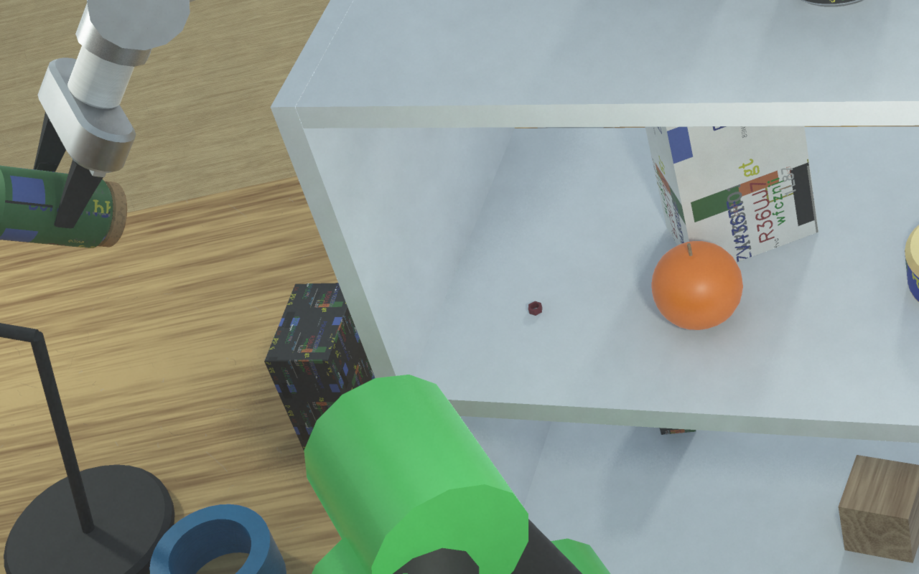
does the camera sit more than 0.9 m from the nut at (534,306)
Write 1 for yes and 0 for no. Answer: 1
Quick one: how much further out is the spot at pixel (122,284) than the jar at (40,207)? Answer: ~0.29 m
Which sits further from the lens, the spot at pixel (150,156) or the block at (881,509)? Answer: the spot at pixel (150,156)
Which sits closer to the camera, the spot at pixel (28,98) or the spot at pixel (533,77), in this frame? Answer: the spot at pixel (533,77)
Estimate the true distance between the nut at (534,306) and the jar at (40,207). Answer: ~0.56 m
